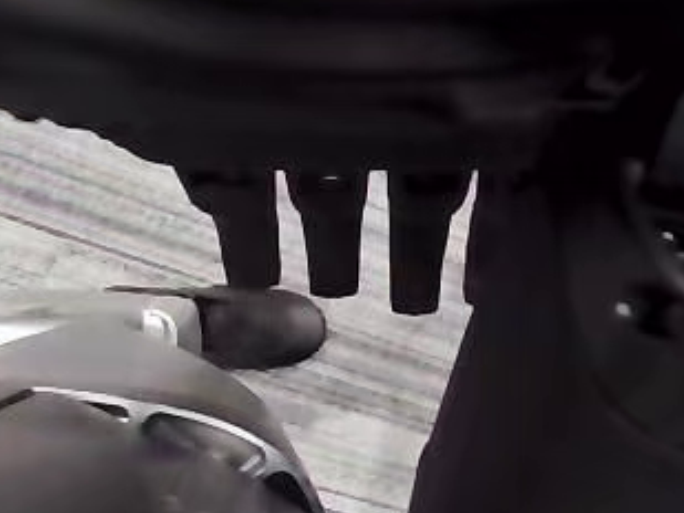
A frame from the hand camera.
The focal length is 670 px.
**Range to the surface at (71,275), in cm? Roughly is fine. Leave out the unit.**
58

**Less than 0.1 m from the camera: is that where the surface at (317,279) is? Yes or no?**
No.

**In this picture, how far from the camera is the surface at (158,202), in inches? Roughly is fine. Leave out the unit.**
23

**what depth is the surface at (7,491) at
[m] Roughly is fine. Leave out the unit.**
0.09

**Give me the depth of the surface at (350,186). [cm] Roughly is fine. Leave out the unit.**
13

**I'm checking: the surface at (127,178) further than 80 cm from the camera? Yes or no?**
No.

